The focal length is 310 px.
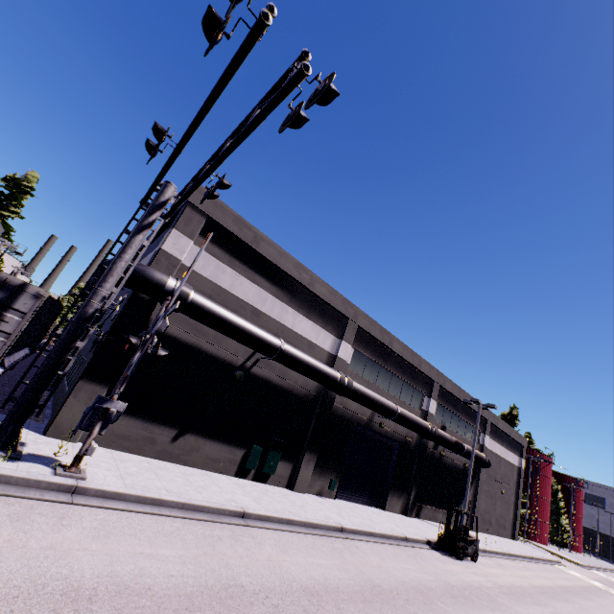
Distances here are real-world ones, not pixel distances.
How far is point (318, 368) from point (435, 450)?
1581 centimetres

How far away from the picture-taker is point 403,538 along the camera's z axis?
15.2 metres

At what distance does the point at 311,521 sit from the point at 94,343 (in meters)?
9.99

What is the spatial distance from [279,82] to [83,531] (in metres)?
9.66

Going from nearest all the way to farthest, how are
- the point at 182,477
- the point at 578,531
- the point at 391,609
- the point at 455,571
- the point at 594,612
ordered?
the point at 391,609, the point at 182,477, the point at 455,571, the point at 594,612, the point at 578,531

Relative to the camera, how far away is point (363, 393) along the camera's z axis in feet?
57.8

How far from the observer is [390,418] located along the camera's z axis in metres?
19.6

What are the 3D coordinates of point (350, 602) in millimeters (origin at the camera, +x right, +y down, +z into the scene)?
(1057, 7166, 7434)

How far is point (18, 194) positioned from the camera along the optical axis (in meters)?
35.4

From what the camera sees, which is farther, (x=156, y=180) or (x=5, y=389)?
(x=5, y=389)

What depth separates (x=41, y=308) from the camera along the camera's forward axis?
38.3 ft

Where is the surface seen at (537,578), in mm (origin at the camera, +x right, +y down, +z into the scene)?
(14280, 16833, 19000)

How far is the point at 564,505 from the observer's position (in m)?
57.4

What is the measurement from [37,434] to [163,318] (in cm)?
590

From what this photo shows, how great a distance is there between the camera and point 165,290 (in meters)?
11.2

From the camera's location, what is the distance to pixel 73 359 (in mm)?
9023

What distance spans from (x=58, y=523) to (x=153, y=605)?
281 centimetres

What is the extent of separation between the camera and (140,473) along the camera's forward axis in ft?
32.4

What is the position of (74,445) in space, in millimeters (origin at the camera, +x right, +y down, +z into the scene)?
(-7637, 4551, 10078)

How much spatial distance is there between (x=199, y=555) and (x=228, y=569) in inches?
28.9

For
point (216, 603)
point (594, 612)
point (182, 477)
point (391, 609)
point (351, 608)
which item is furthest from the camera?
point (594, 612)

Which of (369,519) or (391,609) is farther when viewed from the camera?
(369,519)

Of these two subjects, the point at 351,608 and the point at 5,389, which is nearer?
the point at 351,608
